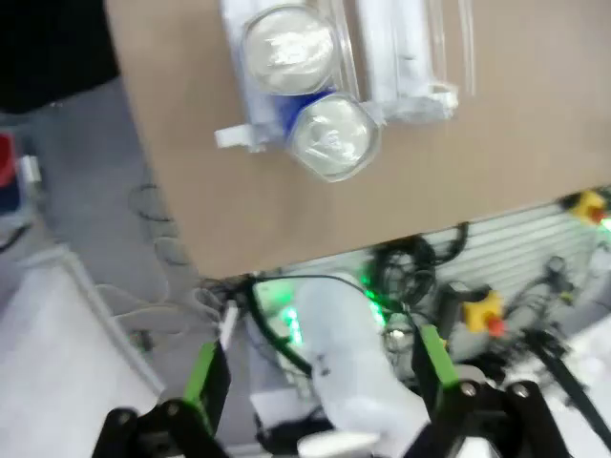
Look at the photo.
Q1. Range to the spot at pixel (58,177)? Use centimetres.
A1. 113.7cm.

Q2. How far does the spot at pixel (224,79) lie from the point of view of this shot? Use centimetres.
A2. 28.6cm.

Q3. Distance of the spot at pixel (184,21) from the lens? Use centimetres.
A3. 24.9cm.

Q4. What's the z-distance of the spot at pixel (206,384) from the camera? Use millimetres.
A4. 124mm.

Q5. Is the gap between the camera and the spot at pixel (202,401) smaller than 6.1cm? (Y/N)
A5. N.

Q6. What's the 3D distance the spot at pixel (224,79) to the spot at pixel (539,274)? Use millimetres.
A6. 821mm.

